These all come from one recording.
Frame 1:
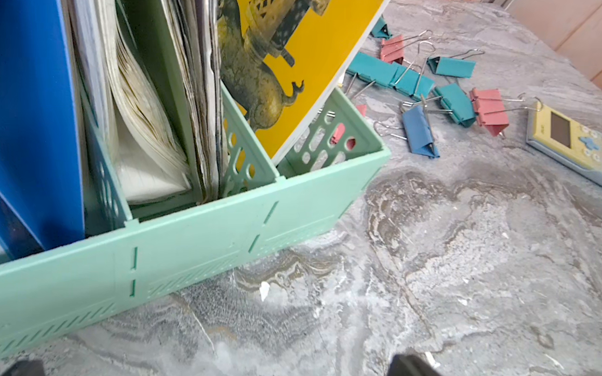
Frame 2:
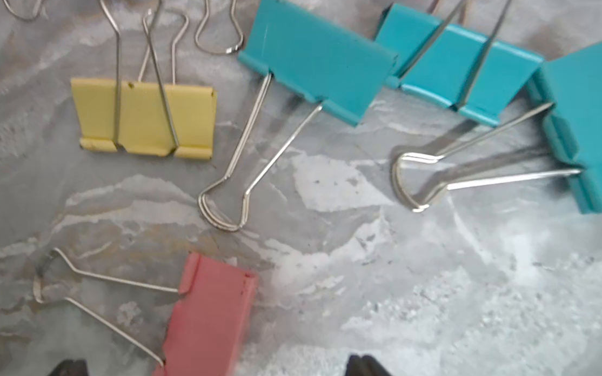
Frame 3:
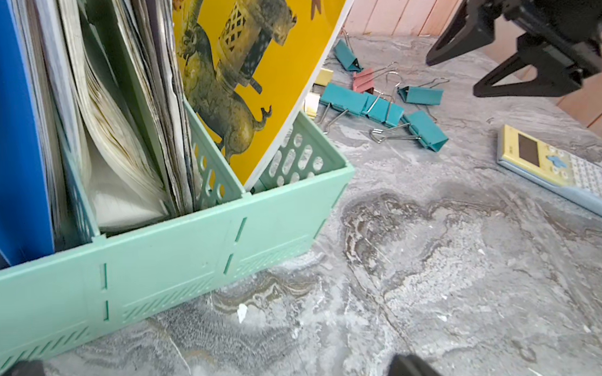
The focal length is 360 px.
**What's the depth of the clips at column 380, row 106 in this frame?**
45.7 cm

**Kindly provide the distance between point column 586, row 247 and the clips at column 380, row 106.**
23.0 cm

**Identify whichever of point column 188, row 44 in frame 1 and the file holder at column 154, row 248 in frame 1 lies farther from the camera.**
the file holder at column 154, row 248 in frame 1

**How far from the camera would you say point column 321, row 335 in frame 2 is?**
13.2 cm

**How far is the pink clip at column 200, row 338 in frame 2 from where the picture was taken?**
11.8 cm

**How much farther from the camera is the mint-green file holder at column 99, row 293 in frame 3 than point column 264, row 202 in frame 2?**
3.7 cm

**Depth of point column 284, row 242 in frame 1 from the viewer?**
26.3 cm

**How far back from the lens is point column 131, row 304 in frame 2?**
12.0 cm

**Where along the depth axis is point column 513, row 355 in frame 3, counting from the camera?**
31.1 cm

